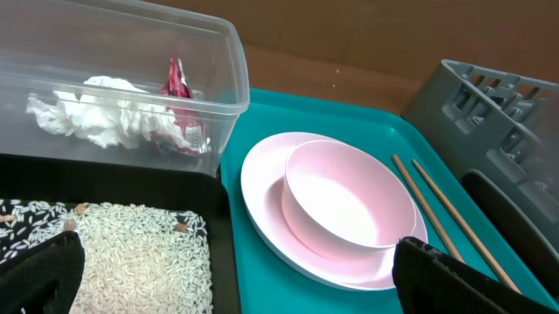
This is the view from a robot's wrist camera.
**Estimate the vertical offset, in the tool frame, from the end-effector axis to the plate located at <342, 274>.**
down by 14.9 cm

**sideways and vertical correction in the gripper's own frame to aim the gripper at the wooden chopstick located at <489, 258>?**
right by 25.3 cm / down by 18.4 cm

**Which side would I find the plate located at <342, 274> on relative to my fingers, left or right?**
right

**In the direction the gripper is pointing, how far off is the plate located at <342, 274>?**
11.9 cm

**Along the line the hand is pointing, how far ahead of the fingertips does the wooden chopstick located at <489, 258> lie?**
16.7 cm

